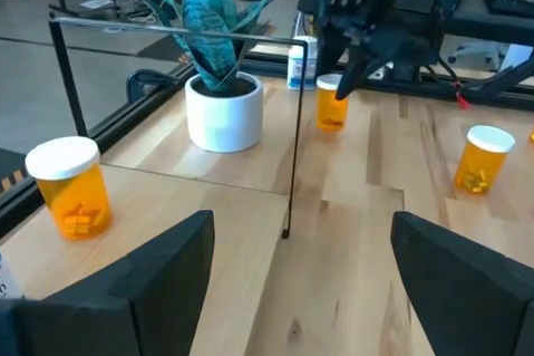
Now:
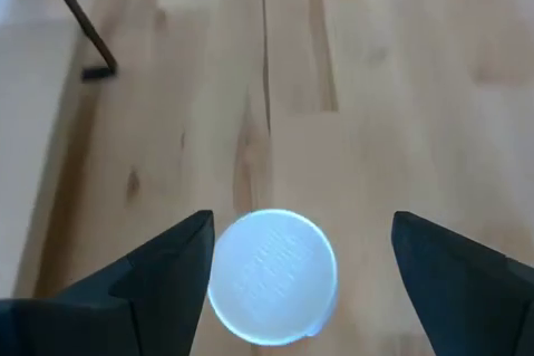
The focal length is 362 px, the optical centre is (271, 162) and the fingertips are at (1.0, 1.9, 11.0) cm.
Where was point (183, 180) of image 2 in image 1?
[336, 341]
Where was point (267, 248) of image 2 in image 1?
out of view
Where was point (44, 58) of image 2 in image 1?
[262, 216]
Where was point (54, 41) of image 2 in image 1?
[271, 206]
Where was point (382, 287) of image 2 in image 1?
out of view
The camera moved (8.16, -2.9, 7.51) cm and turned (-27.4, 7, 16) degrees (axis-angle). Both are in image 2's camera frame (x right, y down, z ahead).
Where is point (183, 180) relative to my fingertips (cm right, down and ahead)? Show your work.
Match in image 1: (336, 341)
Lens distortion: small
Corrected for the turn = (336, 341) rotated by (27.4, -7, -16) degrees = (306, 140)
Disparity in x = 306 - 183 = 123 px
Pixels from centre = 306 - 271 = 35 px
Depth = (focal length * move right - pixels from centre * move ahead) / disparity = (362 * 8.16 - 35 * 7.51) / 123 = (2953.92 - 262.85) / 123 = 2691.07 / 123 = 21.9 cm
Right of the camera = (x - centre x) * depth / focal length = (183 - 271) * 21.9 / 362 = -5.3 cm
Down from the camera = (y - centre y) * depth / focal length = (180 - 162) * 21.9 / 362 = 1.1 cm
Offset = (right, down, depth) - fingertips = (-5.3, 1.1, 21.9) - (1.0, 1.9, 11.0) = (-6.3, -0.8, 10.9) cm
Is that point where the fingertips would close? no
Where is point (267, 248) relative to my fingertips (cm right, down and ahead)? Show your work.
Match in image 1: out of view, so can't triangulate
Depth by eye ~ 13.9 cm
Right of the camera = (x - centre x) * depth / focal length = (267 - 271) * 13.9 / 362 = -0.2 cm
Down from the camera = (y - centre y) * depth / focal length = (248 - 162) * 13.9 / 362 = 3.3 cm
Offset = (right, down, depth) - fingertips = (-0.2, 3.3, 13.9) - (1.0, 1.9, 11.0) = (-1.2, 1.4, 2.9) cm
Is that point where the fingertips would close? no
